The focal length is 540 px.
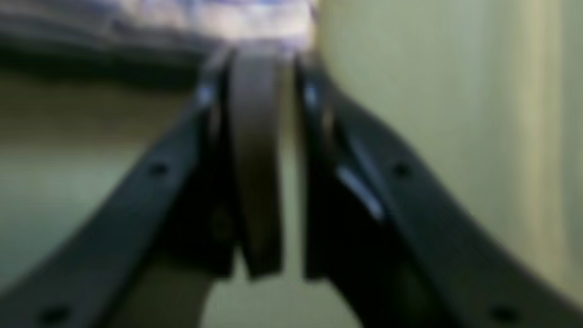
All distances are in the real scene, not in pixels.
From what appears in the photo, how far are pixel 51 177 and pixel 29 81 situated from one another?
0.04 m

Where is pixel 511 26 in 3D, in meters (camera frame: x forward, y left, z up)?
(0.217, -0.089, 0.056)

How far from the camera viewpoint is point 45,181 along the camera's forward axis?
8.24 inches

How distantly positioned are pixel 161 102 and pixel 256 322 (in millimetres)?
94

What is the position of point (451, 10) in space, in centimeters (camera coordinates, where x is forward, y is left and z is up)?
(22.0, -6.6, 6.3)

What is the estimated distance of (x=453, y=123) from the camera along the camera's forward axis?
20.3 cm

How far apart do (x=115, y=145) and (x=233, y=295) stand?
75 millimetres

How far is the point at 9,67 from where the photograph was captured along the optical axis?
0.23 metres

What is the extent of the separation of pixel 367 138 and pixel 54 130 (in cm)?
16.7

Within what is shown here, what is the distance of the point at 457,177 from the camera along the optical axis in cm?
19.5

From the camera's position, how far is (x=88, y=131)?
215 millimetres

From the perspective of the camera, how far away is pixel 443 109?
0.21 meters

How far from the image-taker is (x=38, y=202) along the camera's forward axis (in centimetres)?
20.7

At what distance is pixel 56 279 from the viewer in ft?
0.21

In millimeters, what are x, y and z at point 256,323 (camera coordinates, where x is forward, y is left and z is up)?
(190, 12, -55)

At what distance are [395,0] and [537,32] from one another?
58 millimetres

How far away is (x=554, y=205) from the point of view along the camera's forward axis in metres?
0.19

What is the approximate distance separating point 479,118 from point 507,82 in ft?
0.06
